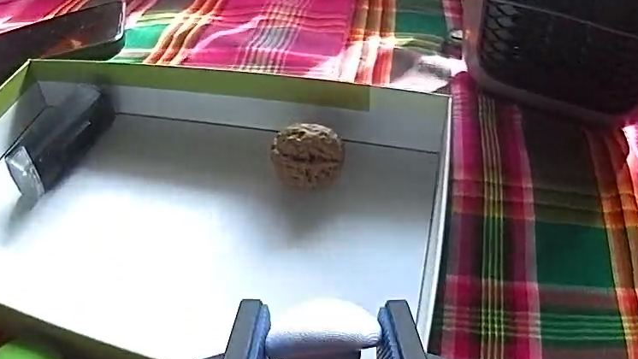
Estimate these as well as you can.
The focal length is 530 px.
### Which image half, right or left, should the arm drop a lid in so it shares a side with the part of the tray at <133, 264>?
left

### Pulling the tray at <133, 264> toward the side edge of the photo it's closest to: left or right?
left

